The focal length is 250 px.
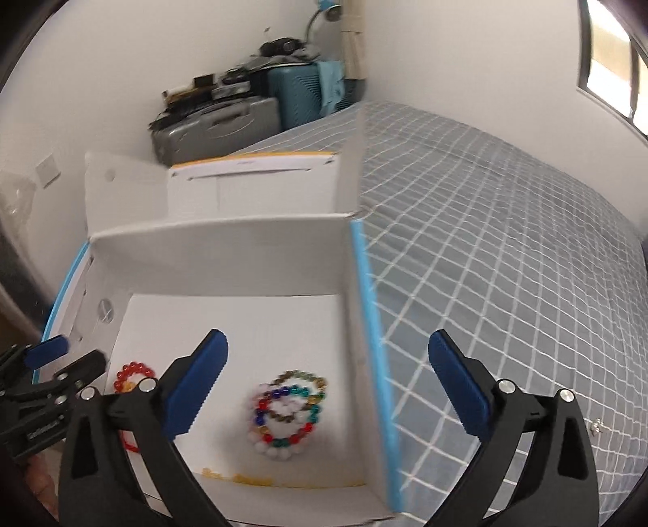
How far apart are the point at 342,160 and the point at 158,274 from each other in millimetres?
329

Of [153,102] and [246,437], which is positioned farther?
[153,102]

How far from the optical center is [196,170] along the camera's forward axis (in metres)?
0.404

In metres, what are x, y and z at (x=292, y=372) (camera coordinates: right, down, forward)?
(-0.040, 0.110, 0.236)

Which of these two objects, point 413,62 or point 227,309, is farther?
point 413,62

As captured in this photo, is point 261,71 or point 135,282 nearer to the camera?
point 135,282

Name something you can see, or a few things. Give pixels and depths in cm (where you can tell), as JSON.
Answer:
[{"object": "yellow strand", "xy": [238, 478]}, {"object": "white bead bracelet", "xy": [275, 448]}, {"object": "multicoloured bracelet", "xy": [288, 410]}, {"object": "bed", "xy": [506, 264], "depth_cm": 36.6}]

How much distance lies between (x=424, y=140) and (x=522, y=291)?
632 mm

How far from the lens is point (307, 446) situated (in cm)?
18.7

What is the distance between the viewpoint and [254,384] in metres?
0.228

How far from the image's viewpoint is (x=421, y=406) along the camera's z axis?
211mm

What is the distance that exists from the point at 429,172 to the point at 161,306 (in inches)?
26.15

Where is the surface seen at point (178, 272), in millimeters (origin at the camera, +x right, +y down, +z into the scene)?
(-183, 9, 260)

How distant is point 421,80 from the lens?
82.7 centimetres

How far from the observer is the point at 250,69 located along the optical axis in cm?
68.6

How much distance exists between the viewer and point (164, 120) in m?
0.579

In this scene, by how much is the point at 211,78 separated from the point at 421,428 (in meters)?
1.054

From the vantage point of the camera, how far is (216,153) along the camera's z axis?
0.685m
